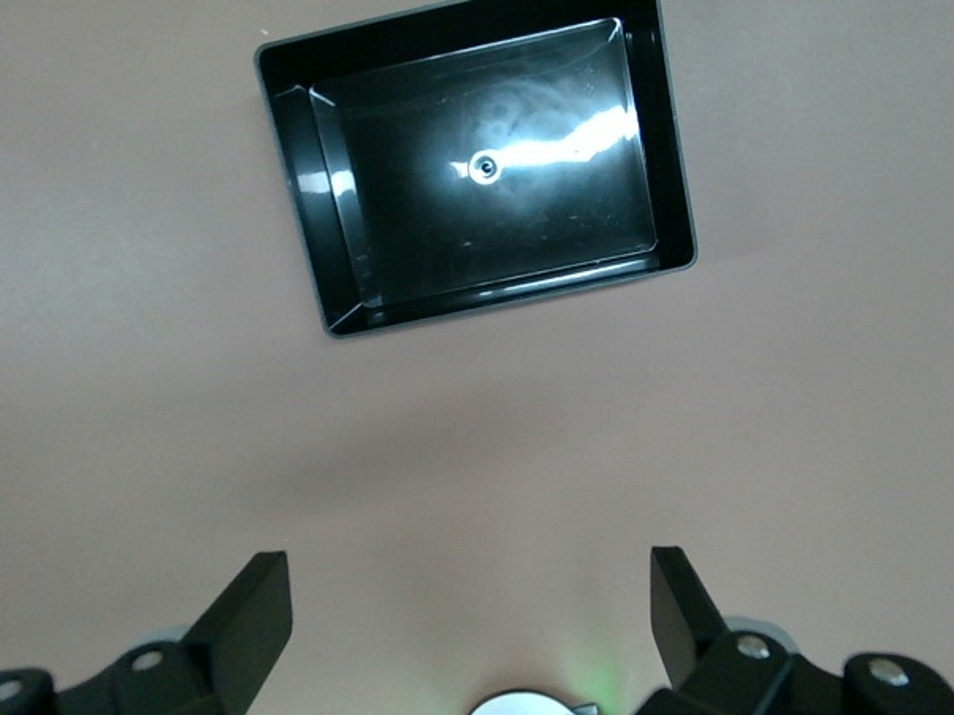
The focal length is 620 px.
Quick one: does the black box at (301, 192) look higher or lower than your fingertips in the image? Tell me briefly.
In the image, the black box at (301, 192) appears higher than the fingertips.
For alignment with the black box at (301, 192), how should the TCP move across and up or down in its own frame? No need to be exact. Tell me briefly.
Shift 0.17 m left and 0.14 m up.
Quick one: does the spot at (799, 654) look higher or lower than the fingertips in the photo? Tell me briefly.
The spot at (799, 654) is lower in the photo.
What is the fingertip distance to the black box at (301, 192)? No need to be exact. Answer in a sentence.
From the fingertips, the distance to the black box at (301, 192) comes to 0.45 m.
